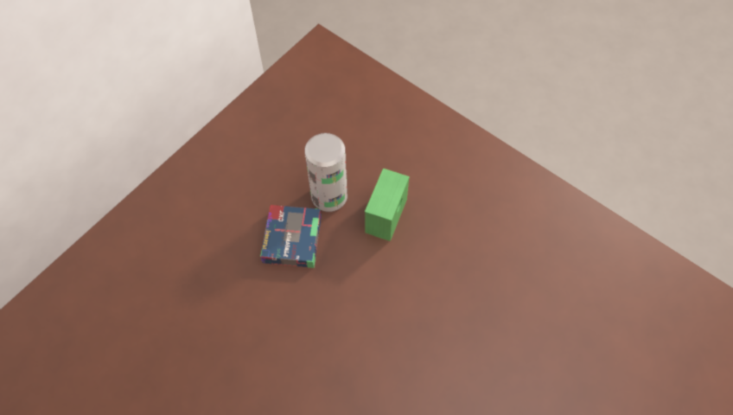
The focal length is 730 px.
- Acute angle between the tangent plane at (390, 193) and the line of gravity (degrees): 90
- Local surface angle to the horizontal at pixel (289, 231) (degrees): 0
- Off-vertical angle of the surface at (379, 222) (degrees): 0
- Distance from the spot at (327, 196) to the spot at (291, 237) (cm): 7.6
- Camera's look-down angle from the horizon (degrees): 62
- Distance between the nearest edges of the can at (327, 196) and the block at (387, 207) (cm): 4.4
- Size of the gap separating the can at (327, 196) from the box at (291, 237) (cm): 0.7
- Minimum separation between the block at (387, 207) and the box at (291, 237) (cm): 6.6
